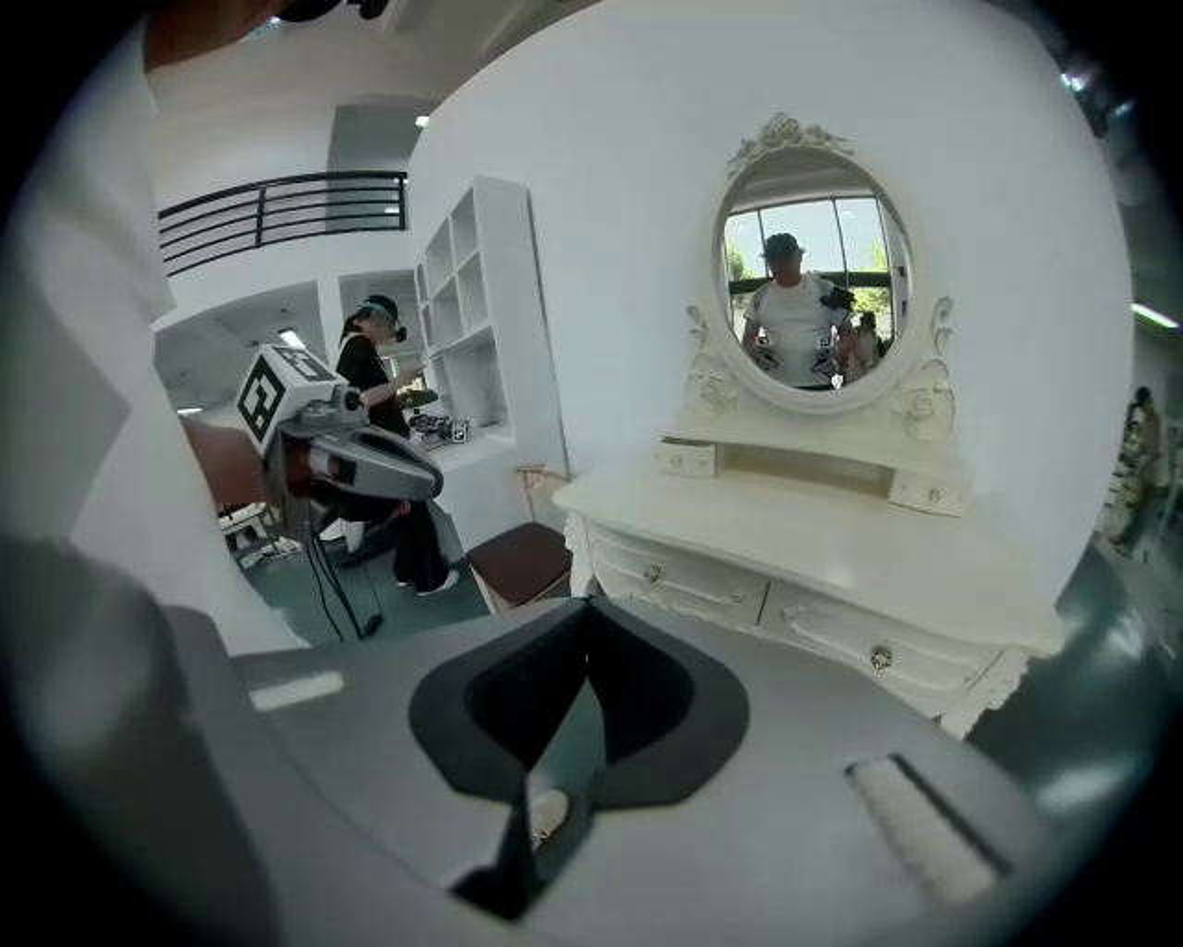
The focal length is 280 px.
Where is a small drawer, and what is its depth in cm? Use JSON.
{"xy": [686, 457], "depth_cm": 66.4}
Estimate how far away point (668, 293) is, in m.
0.737
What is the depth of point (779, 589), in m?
0.370
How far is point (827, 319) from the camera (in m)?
0.501
